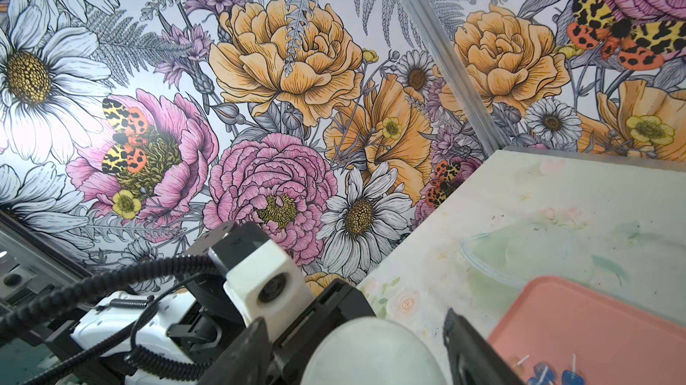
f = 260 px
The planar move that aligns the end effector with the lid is 0.2 inches to the right and 0.4 inches down.
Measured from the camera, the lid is 3.8 inches away.
